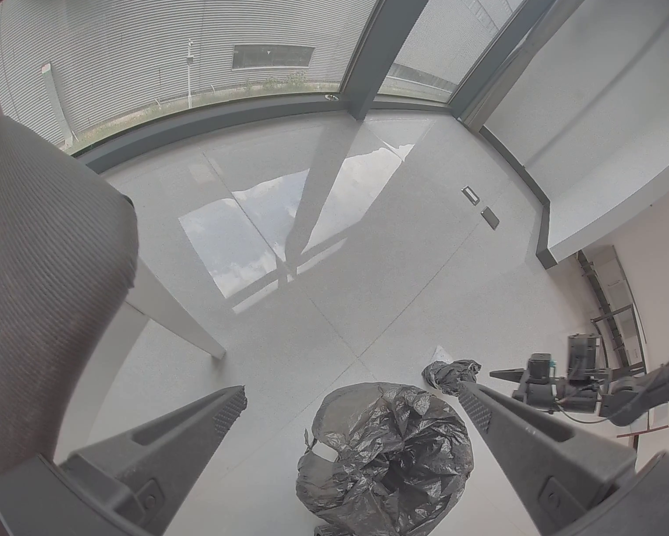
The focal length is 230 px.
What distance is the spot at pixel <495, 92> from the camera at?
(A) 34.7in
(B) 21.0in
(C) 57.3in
C

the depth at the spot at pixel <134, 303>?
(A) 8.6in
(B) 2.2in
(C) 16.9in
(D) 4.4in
D

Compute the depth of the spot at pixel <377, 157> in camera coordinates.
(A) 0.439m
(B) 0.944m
B

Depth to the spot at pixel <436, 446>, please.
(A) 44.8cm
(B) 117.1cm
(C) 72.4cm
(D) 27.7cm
D

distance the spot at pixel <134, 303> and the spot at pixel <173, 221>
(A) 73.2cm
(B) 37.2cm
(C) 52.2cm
C

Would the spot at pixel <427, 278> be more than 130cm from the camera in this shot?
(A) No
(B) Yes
A

